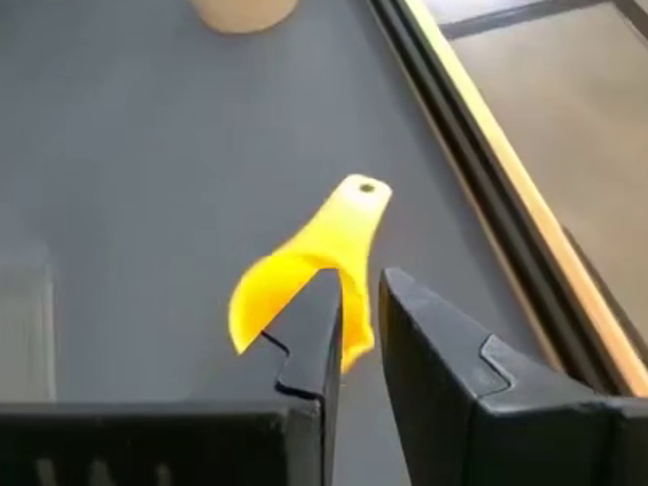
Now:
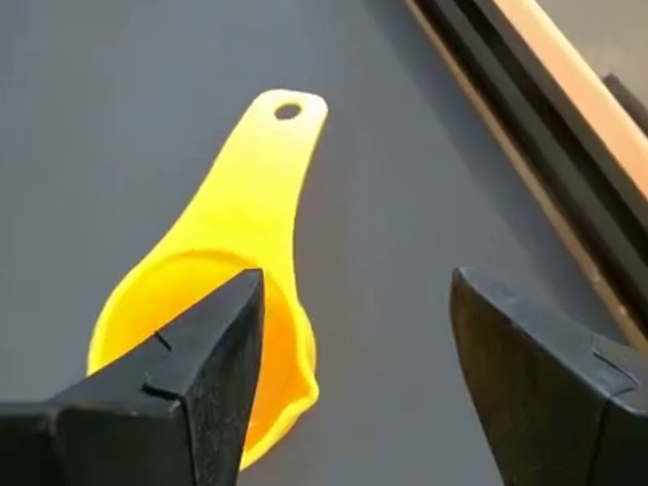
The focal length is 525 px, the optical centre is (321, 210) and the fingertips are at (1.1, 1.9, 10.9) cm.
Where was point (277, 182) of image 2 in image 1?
[360, 226]
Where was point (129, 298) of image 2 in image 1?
[261, 277]
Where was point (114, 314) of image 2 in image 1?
[250, 287]
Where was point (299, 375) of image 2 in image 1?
[361, 330]
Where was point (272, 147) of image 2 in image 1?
[358, 205]
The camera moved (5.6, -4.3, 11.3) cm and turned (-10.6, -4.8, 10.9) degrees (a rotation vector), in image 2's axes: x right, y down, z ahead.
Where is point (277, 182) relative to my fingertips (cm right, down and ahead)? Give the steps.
Match in image 1: (360, 226)
Lens distortion: small
With the camera's turn undone = (360, 226) rotated by (10.6, 4.8, -10.9) degrees = (398, 116)
Disparity in x = 398 - 277 = 121 px
Pixels from centre = 398 - 321 = 77 px
Depth = (focal length * move right - pixels from centre * move ahead) / disparity = (525 * 5.6 - 77 * 11.3) / 121 = (2940 - 870.1) / 121 = 2069.9 / 121 = 17.1 cm
Right of the camera = (x - centre x) * depth / focal length = (277 - 321) * 17.1 / 525 = -1.4 cm
Down from the camera = (y - centre y) * depth / focal length = (182 - 210) * 17.1 / 525 = -0.9 cm
From the fingertips = (right, down, depth) - fingertips = (-1.4, -0.9, 17.1) - (1.1, 1.9, 10.9) = (-2.5, -2.8, 6.2) cm
Would closing now pinch that exact spot? no
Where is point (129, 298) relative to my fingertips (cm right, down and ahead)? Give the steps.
Match in image 1: (261, 277)
Lens distortion: small
With the camera's turn undone = (261, 277) rotated by (10.6, 4.8, -10.9) degrees = (310, 186)
Disparity in x = 310 - 129 = 181 px
Pixels from centre = 310 - 321 = -11 px
Depth = (focal length * move right - pixels from centre * move ahead) / disparity = (525 * 5.6 - (-11) * 11.3) / 181 = (2940 - (-124.3)) / 181 = 3064.3 / 181 = 16.9 cm
Right of the camera = (x - centre x) * depth / focal length = (129 - 321) * 16.9 / 525 = -6.2 cm
Down from the camera = (y - centre y) * depth / focal length = (298 - 210) * 16.9 / 525 = 2.8 cm
From the fingertips = (right, down, depth) - fingertips = (-6.2, 2.8, 16.9) - (1.1, 1.9, 10.9) = (-7.3, 0.9, 6.0) cm
Would closing now pinch that exact spot? no
